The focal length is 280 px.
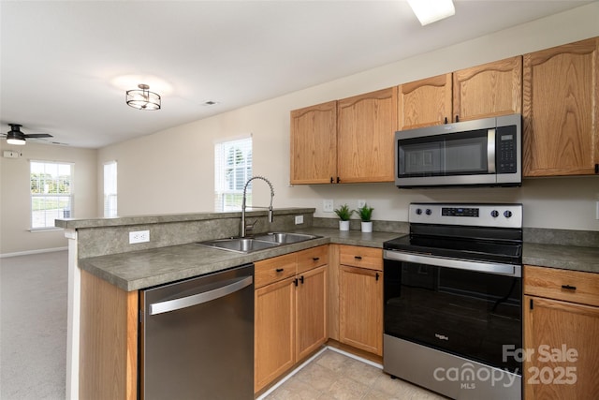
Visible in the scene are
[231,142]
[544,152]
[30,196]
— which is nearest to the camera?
[544,152]

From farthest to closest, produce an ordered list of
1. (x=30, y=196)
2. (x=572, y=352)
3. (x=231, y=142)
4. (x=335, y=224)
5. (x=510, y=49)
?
(x=30, y=196) → (x=231, y=142) → (x=335, y=224) → (x=510, y=49) → (x=572, y=352)

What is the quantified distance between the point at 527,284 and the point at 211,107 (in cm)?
392

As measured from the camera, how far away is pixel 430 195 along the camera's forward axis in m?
2.44

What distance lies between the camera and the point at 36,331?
8.79 feet

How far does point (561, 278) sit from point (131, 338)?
210cm

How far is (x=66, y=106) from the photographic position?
3.85 meters

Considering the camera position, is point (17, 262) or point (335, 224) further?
point (17, 262)

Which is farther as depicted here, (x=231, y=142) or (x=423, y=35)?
(x=231, y=142)

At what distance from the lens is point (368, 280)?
6.95 feet

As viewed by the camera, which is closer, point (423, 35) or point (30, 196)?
point (423, 35)

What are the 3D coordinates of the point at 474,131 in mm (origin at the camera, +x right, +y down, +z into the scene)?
(1169, -458, 1860)

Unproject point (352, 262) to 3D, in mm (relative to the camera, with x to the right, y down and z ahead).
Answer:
(419, 497, 2203)

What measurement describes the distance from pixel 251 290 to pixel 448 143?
1673mm

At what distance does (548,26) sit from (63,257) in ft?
27.3

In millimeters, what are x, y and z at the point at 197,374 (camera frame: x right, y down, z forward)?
(-497, 853, 1360)

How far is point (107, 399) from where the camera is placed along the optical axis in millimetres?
1271

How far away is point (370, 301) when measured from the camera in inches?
83.0

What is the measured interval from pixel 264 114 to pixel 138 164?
3.69m

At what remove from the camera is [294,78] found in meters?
2.99

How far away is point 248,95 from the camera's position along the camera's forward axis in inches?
137

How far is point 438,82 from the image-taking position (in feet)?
6.72

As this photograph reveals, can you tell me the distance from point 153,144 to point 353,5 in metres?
4.86
